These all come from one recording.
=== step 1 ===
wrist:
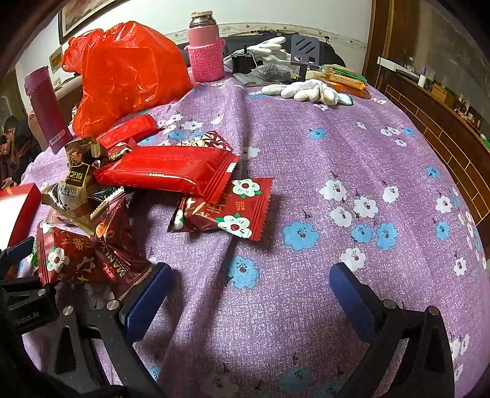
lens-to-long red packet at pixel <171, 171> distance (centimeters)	11.5
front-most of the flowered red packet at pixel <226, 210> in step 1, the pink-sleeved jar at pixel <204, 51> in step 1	flowered red packet
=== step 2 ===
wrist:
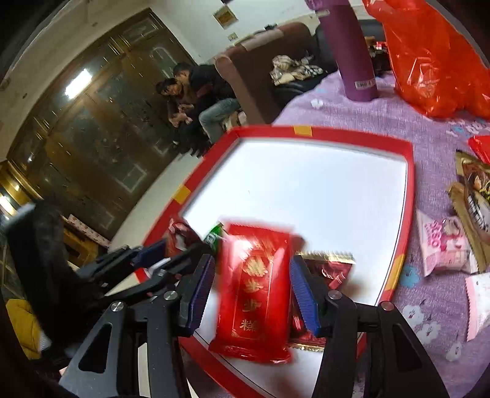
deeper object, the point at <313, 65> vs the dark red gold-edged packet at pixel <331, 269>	point at <313, 65>
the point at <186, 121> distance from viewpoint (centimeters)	176.5
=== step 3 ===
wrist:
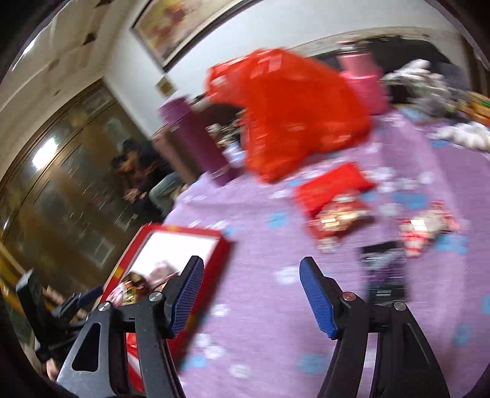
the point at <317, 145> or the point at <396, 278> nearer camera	point at <396, 278>
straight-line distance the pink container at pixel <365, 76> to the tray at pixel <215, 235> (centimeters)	41.9
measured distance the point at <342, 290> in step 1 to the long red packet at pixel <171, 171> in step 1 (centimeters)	12.7
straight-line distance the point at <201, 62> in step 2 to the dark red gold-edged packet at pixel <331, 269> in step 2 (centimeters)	342.9
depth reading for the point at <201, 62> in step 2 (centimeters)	232.3
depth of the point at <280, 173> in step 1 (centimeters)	16.4
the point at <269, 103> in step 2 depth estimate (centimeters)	120.2
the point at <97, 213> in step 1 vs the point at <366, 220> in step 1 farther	point at <366, 220> in step 1
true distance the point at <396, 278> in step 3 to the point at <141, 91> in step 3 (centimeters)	325.3
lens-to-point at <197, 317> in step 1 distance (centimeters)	9.4
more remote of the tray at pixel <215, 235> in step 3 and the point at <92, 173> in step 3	point at <92, 173> in step 3
